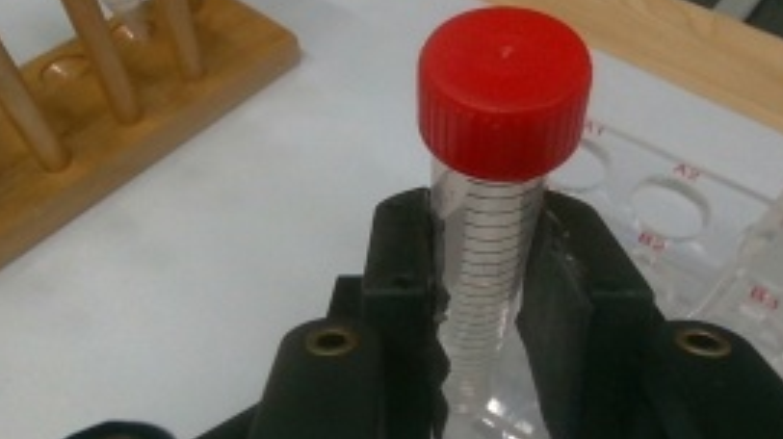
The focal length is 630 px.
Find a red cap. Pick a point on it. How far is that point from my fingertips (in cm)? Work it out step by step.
Where the fingertips would meet: pixel (467, 246), depth ≈ 11.2 cm
Red cap: pixel (507, 70), depth ≈ 5.9 cm
Forward = object depth - fingertip depth = 5.9 - 11.2 = -5.3 cm
Right of the fingertips ≈ 0.0 cm
Down from the fingertips ≈ -2.0 cm
Total distance = √(forward² + right² + down²) = √((-5.3)² + 0.0² + (-2.0)²) = 5.7 cm
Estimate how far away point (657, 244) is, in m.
0.14
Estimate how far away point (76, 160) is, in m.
0.21
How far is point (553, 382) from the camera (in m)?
0.09
